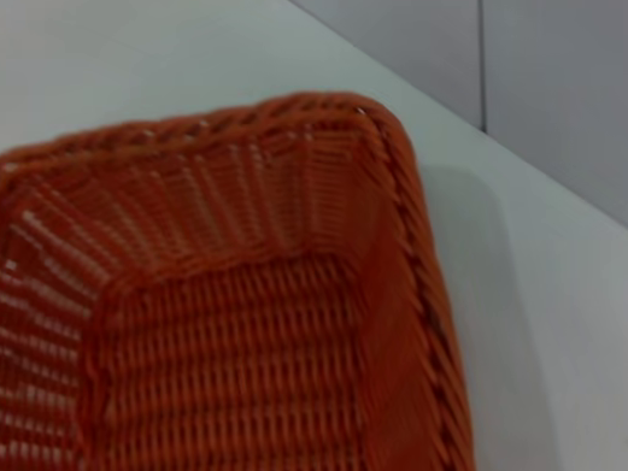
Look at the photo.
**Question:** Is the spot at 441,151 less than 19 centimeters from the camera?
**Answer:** No.

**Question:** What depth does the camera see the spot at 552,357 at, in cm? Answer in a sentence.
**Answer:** The spot at 552,357 is at a depth of 36.6 centimeters.

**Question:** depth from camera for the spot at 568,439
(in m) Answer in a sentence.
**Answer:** The spot at 568,439 appears at a camera distance of 0.347 meters.

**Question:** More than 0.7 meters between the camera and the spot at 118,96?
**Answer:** No.

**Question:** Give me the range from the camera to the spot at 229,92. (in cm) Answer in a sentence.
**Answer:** Seen from the camera, the spot at 229,92 lies at a depth of 48.2 centimeters.

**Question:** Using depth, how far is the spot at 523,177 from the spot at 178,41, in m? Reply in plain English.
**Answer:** Straight-line distance, the spot at 523,177 to the spot at 178,41: 0.258 meters.

